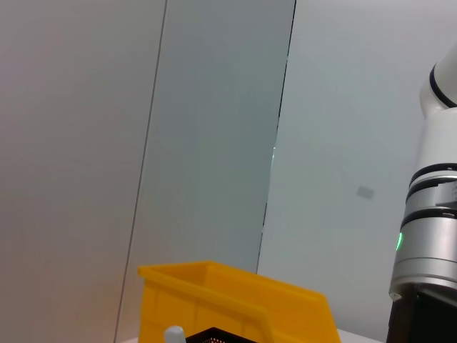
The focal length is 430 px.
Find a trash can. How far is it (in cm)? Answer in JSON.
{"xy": [235, 301], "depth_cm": 44.4}
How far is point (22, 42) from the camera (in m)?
0.44
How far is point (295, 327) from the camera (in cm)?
53.9
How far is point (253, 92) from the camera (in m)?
0.84
